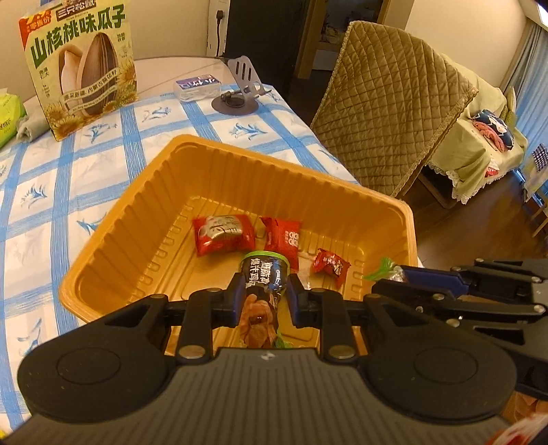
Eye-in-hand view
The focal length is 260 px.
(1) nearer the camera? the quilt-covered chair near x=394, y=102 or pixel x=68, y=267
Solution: pixel x=68, y=267
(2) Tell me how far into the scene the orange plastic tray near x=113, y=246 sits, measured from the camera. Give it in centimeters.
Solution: 18.4 centimeters
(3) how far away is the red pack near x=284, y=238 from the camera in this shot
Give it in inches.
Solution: 9.7 inches
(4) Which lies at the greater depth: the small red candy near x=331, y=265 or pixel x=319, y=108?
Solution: pixel x=319, y=108
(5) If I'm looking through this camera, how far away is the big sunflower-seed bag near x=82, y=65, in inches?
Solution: 10.9 inches
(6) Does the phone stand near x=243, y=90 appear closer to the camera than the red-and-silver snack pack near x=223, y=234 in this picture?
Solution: nope
